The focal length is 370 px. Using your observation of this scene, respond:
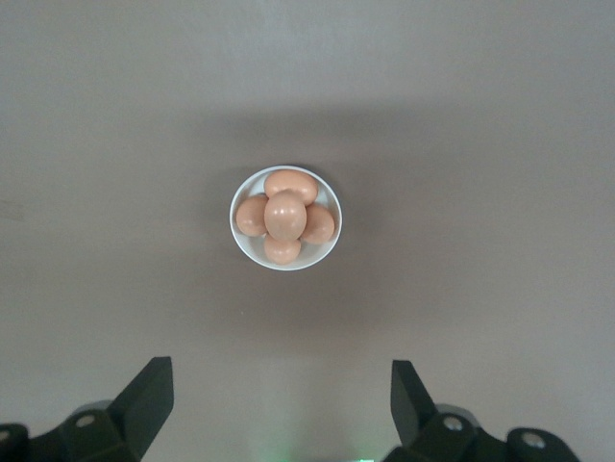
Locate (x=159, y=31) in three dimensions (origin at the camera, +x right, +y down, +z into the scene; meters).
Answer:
(-0.148, -0.199, 0.365)

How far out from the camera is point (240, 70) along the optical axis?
0.380 m

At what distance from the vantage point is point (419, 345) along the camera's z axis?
0.525 metres

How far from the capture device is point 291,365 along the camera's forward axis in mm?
538

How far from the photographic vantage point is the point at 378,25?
1.196 feet

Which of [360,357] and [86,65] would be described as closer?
[86,65]

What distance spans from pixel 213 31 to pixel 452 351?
0.503 m

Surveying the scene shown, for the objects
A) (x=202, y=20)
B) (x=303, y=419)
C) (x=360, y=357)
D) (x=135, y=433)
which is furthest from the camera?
(x=303, y=419)

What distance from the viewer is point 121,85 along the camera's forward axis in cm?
38.4

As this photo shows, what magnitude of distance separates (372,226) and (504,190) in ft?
0.525

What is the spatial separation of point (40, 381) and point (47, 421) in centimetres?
8.4

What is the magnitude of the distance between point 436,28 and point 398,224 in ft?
0.695

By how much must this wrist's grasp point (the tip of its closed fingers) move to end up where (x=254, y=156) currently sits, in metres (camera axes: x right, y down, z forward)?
(-0.051, -0.145, 0.252)

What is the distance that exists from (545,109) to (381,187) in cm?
19.2

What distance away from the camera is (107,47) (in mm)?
370

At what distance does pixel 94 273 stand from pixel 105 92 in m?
0.226

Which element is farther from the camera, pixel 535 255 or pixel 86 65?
pixel 535 255

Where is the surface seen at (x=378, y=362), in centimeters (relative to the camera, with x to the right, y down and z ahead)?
(9.9, 18.8, 53.7)

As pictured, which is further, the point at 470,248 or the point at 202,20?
the point at 470,248

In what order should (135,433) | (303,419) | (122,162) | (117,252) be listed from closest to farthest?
(135,433) < (122,162) < (117,252) < (303,419)

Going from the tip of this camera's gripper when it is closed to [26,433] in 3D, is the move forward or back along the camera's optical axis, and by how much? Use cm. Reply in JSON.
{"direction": "back", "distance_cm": 2.4}

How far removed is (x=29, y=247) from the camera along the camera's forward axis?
45.7 centimetres

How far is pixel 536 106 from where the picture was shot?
1.300ft

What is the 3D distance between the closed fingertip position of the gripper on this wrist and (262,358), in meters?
0.392

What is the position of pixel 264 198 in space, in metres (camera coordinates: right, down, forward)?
(-0.049, -0.037, 0.407)

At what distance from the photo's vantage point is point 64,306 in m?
0.492

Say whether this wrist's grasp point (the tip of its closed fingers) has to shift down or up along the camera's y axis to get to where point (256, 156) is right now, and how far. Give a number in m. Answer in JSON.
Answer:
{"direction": "up", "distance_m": 0.145}
